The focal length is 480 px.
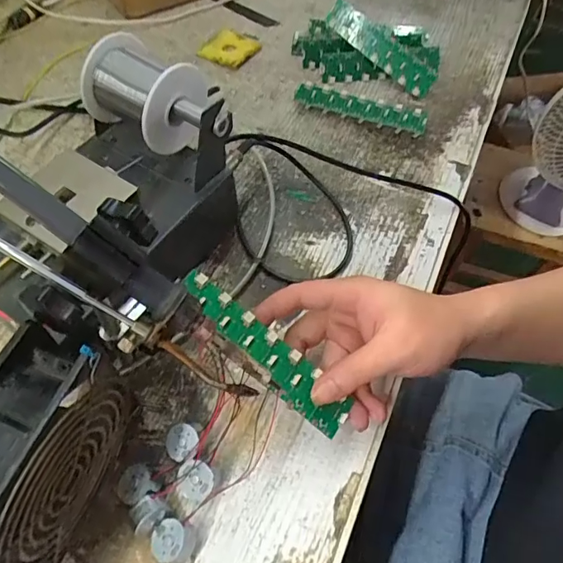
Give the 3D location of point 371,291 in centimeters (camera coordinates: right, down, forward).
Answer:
(5.9, 0.6, 31.5)

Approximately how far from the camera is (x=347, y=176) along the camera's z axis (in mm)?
451

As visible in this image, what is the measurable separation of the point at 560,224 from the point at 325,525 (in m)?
0.759

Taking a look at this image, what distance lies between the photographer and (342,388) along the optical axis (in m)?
0.302

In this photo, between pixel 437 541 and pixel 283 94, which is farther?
pixel 283 94

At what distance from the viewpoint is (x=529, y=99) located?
1.130 metres

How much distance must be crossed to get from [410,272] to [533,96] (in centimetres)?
97.7

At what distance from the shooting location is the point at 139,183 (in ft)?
1.191

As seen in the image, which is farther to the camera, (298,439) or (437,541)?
(437,541)

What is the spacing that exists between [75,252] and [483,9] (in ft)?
1.988

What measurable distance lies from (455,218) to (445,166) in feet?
0.217

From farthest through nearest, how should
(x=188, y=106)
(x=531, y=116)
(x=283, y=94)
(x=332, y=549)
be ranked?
(x=531, y=116)
(x=283, y=94)
(x=188, y=106)
(x=332, y=549)

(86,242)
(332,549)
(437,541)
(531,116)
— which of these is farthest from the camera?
(531,116)

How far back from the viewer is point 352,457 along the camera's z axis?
331mm

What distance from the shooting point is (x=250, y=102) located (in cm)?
51.3

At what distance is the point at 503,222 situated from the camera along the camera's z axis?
2.743 ft

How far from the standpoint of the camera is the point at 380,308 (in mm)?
308

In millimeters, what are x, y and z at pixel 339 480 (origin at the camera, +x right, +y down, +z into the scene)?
(39, 133, 324)

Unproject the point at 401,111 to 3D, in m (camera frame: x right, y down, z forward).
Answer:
(0.121, -0.171, 0.478)

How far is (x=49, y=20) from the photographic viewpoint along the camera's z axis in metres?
0.554

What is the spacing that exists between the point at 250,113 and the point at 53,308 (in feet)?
1.102

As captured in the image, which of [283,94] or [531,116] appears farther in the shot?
[531,116]

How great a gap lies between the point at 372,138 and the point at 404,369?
276mm
